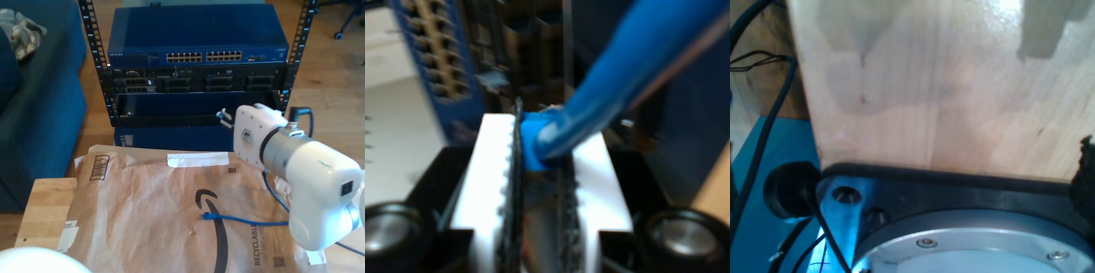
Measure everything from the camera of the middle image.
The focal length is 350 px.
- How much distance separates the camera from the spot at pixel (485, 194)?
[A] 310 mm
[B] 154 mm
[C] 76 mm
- C
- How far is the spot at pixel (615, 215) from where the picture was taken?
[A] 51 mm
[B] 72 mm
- B
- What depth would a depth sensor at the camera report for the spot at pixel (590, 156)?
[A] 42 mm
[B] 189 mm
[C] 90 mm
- C
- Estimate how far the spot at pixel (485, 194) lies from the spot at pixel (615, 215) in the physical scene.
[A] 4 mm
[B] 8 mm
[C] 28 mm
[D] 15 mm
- C
